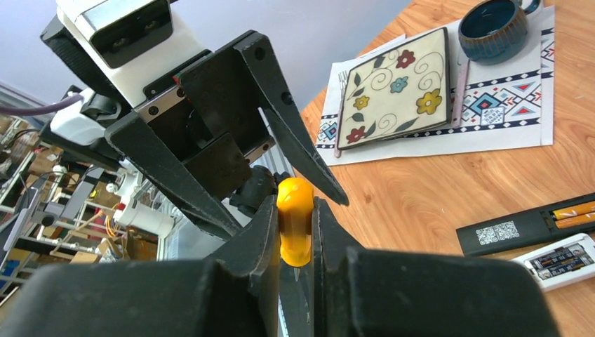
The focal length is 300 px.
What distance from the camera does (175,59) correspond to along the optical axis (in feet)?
0.61

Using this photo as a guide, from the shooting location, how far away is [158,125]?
0.19 metres

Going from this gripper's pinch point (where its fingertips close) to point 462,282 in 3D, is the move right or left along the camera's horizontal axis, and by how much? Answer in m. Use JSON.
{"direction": "right", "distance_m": 0.024}

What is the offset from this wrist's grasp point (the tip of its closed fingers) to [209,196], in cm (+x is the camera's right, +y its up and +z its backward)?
(-4.5, 0.0, -3.3)

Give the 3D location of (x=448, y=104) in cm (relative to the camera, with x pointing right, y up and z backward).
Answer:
(23.8, 9.5, -46.2)

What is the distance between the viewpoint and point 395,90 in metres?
0.56

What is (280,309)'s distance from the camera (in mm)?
533

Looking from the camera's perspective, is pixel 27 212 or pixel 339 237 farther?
pixel 27 212

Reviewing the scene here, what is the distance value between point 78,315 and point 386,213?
483mm

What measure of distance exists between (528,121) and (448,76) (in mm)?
137

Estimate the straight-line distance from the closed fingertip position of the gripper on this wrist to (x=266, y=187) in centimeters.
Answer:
43.4

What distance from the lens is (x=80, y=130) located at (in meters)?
0.41

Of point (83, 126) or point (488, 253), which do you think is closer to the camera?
point (488, 253)

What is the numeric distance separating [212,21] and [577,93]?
2.075 feet

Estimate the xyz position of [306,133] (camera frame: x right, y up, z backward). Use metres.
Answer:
(0.008, 0.022, -0.200)

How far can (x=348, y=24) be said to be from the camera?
71.1 centimetres

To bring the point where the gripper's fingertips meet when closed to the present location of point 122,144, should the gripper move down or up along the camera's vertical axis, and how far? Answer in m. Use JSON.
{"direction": "up", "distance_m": 0.030}

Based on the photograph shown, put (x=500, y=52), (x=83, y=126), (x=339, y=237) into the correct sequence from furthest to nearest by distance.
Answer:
(x=500, y=52) → (x=83, y=126) → (x=339, y=237)

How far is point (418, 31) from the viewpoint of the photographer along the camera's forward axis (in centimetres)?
60.6

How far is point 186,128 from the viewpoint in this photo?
0.664ft

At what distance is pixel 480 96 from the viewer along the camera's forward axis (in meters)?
0.45

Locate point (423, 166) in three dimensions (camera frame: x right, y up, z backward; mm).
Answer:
(202, 1, -470)

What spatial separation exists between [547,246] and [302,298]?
0.35 metres

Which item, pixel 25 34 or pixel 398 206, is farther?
pixel 25 34

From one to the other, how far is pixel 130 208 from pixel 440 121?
0.88 m

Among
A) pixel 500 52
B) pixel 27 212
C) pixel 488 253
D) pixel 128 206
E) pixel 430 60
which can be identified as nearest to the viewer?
pixel 488 253

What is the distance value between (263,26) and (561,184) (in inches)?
23.77
